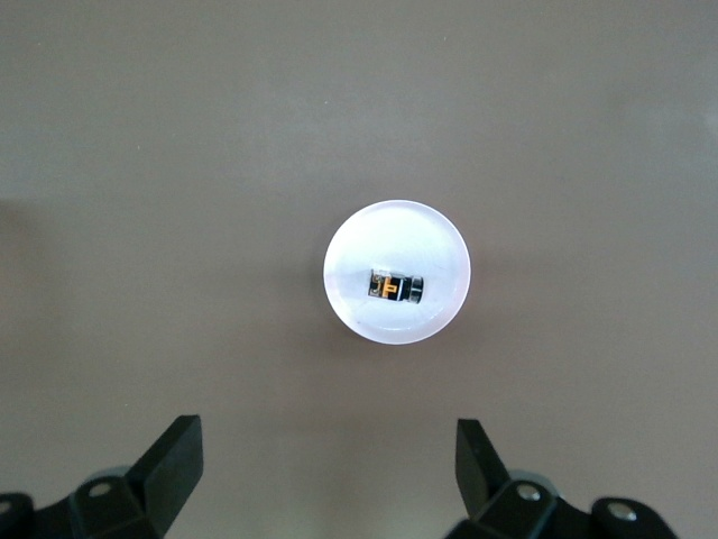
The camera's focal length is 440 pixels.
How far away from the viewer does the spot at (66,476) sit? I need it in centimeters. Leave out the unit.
62.1
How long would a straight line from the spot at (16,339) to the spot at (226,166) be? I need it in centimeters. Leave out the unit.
37.6
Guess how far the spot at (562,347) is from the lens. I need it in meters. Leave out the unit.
0.583
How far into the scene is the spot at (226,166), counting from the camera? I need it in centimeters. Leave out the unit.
54.4
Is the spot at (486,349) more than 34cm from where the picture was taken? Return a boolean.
True
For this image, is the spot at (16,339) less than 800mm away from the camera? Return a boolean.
True
